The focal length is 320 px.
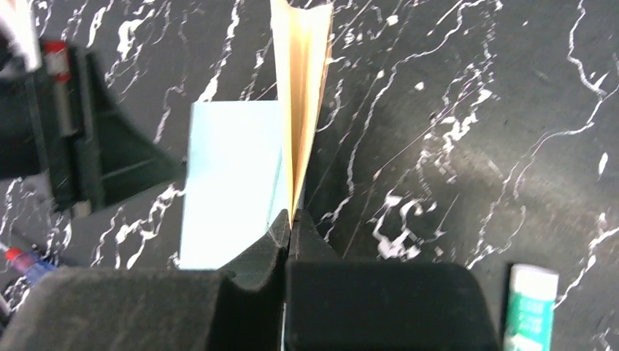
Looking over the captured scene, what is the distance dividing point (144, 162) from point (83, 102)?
0.062m

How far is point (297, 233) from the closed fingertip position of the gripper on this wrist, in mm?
41

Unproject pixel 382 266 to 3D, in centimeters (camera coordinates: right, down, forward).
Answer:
(0.8, 0.9, 3.4)

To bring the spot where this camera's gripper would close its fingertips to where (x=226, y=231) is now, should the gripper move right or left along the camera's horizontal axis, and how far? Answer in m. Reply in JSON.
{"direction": "left", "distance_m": 0.059}

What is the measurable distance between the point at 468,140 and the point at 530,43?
2.42 inches

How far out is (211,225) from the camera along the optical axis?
0.849 ft

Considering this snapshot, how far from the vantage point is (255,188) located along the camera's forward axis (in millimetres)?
243

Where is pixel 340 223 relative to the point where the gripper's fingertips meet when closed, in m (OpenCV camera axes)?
(0.029, 0.013, 0.066)

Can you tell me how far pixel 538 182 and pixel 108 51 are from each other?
1.269ft

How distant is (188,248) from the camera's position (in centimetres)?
26.8

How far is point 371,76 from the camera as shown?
0.211 meters

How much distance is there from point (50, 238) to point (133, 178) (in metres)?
0.220

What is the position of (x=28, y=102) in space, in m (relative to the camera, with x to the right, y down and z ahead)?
(-0.143, -0.039, 0.159)

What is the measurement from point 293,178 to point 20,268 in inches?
15.27

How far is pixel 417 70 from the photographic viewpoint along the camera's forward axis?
199mm

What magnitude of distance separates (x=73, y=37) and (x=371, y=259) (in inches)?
15.42

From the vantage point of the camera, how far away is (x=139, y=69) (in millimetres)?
301

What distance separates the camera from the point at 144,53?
29.9 centimetres

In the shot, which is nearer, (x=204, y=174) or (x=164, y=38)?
(x=204, y=174)

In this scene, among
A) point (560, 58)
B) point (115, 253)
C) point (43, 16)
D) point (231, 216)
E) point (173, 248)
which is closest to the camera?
point (560, 58)

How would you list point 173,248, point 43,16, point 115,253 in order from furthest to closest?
point 43,16 > point 115,253 > point 173,248

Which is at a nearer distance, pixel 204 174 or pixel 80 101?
pixel 80 101

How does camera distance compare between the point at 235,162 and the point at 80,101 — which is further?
the point at 235,162

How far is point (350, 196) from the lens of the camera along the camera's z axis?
0.214 meters

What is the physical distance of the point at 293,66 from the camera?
0.113 m

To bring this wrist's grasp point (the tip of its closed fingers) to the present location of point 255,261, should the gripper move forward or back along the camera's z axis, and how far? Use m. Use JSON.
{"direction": "back", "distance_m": 0.065}

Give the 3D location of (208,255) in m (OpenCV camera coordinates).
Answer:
(-0.083, 0.063, 0.259)
